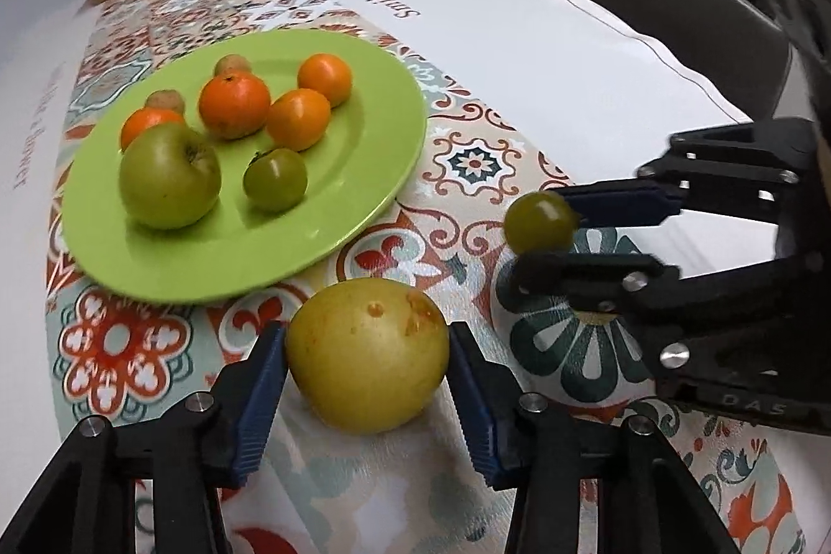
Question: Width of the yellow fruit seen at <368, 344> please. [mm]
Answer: 46 mm.

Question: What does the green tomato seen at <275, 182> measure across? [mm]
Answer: 29 mm.

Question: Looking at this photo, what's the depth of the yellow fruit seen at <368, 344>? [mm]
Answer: 95 mm.

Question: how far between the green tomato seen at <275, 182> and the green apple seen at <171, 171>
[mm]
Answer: 45 mm.

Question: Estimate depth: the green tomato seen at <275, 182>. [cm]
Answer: 15.9 cm.

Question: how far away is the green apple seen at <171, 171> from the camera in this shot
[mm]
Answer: 142 mm.

